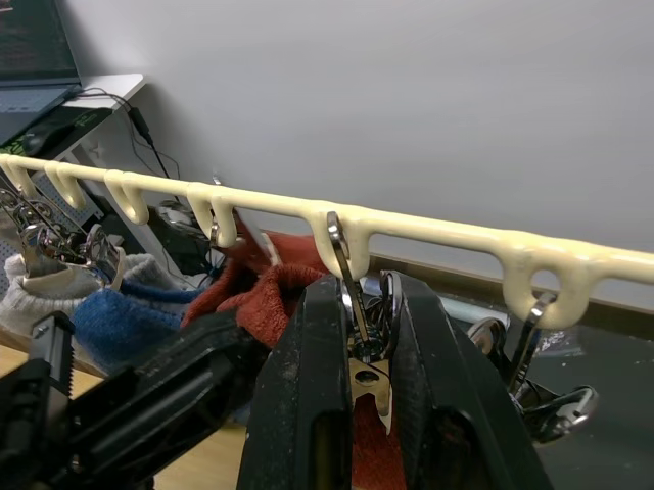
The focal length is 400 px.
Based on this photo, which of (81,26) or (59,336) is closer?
(59,336)

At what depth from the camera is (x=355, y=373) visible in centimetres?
9.6

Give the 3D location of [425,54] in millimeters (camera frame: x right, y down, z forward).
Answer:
(172, -336, 716)

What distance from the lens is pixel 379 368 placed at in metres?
0.093

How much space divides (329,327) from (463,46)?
73.8 cm

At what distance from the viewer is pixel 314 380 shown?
0.064 m

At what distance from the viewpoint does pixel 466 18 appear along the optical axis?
2.132ft

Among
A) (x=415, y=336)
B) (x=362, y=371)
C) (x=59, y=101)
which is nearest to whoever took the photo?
(x=415, y=336)

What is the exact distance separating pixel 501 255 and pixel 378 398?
4.8 centimetres

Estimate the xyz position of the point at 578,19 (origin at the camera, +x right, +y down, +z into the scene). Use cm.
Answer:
(37.0, -33.2, 59.3)

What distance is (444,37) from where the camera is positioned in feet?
2.243

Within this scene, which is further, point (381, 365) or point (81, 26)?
point (81, 26)

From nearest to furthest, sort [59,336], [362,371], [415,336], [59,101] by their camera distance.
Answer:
[415,336], [362,371], [59,336], [59,101]

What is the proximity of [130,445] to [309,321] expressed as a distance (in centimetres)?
9.2

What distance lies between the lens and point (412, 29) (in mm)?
694

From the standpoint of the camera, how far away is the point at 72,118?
2.914ft

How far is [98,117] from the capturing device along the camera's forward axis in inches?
34.25

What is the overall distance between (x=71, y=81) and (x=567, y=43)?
1.067 m

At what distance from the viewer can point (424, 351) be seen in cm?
6.9

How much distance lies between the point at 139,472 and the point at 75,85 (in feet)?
3.636

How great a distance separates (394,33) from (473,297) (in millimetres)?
672

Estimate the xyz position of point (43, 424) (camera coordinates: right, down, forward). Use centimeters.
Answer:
(-8.9, 5.7, 12.4)
